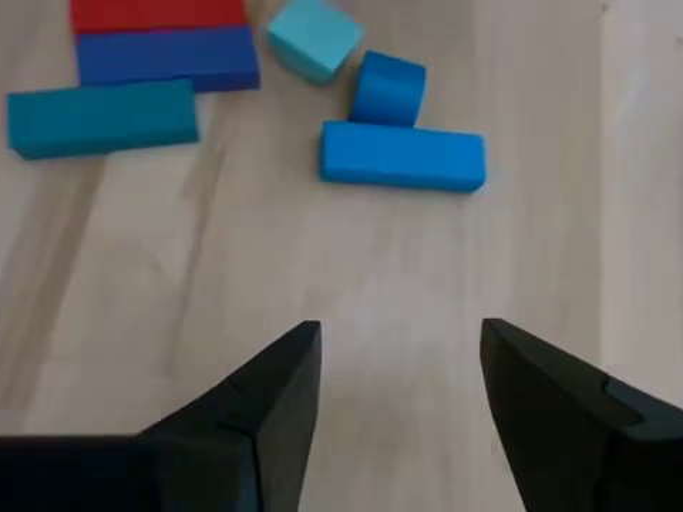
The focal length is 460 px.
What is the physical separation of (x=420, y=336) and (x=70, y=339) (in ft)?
0.469

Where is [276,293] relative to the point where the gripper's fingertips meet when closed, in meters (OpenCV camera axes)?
(-0.042, -0.003, 0.091)

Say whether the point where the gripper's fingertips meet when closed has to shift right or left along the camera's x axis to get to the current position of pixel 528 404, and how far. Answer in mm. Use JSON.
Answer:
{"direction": "right", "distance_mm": 18}

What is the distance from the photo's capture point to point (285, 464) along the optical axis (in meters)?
0.073

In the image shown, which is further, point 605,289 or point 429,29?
point 429,29

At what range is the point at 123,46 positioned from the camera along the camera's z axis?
203mm

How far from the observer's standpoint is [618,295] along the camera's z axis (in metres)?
0.220

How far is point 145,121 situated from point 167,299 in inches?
2.96

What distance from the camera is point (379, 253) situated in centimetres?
21.0

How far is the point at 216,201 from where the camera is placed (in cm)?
20.6

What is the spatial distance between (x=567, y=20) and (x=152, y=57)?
0.223 meters

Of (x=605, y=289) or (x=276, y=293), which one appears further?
(x=605, y=289)

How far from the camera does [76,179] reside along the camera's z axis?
7.90 inches

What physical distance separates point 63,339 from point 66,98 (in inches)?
3.88

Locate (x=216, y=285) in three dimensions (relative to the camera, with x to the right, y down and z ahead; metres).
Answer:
(-0.052, 0.012, 0.197)

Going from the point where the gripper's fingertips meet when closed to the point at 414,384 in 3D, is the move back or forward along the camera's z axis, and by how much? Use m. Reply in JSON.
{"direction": "forward", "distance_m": 0.089}

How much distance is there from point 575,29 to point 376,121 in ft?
0.460

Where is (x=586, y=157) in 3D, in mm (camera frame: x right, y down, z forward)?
(129, -52, 237)

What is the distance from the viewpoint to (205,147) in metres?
0.212

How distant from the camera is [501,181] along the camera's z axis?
0.745ft

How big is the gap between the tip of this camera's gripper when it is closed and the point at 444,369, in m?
0.102

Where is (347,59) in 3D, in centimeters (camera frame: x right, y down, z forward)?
(0.3, -9.9, 23.3)

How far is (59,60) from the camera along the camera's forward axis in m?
0.213

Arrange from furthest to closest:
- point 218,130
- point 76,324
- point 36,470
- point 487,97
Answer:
point 487,97 → point 218,130 → point 76,324 → point 36,470

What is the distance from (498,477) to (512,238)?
108mm

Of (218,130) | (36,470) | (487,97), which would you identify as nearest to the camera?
(36,470)
